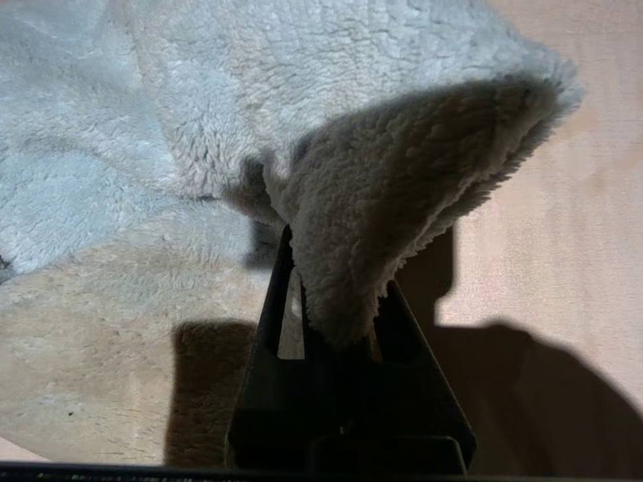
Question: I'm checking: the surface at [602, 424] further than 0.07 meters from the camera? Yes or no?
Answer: Yes

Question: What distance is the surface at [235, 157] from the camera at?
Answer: 14.2 centimeters

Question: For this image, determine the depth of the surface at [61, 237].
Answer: 14.9 centimeters

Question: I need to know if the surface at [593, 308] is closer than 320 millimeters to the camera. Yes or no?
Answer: Yes

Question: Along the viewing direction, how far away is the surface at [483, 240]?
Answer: 15.1 centimeters

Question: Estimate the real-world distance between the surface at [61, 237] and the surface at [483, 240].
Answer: 14.7 centimeters

